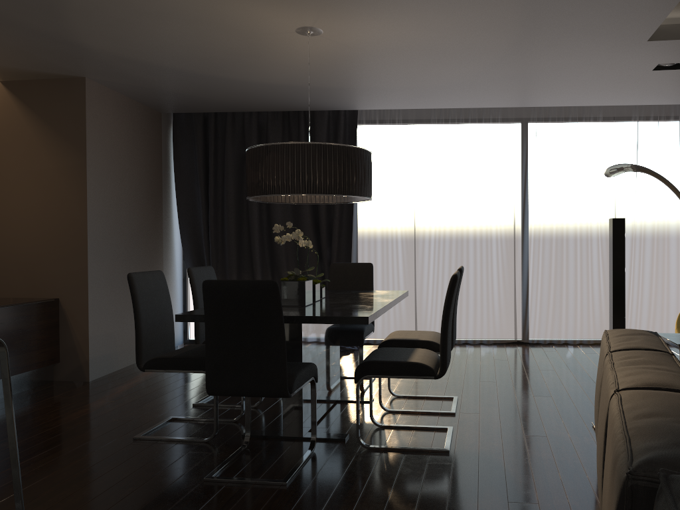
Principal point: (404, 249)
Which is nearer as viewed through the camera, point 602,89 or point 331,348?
point 331,348

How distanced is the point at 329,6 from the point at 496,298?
390cm

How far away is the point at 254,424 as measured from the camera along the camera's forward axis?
3663 millimetres

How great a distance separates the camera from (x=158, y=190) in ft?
19.8

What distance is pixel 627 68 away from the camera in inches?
182

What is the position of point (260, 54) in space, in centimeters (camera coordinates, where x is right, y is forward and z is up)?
(-104, 424, 141)

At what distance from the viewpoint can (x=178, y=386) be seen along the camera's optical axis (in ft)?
15.2

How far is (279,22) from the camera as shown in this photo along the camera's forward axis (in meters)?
3.63

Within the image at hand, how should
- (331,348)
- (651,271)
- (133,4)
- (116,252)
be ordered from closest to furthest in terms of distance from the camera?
(133,4)
(331,348)
(116,252)
(651,271)

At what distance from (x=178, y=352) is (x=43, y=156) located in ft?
8.36

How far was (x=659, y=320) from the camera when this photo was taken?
636 centimetres

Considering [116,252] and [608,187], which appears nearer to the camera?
[116,252]

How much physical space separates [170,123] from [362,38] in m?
3.30

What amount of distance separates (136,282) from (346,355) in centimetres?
278

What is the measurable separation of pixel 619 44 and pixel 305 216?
3.57m

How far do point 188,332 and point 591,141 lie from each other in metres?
4.99

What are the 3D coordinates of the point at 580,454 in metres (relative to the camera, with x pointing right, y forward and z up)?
(0.94, 3.11, -1.09)

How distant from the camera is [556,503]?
2.53m

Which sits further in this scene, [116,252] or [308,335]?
[116,252]

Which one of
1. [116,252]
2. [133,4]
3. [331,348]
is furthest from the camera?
[116,252]

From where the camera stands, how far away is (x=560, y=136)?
640cm

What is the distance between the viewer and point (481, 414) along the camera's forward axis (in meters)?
3.83

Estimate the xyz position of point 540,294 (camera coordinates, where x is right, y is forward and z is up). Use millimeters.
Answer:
(1509, 6455, -501)
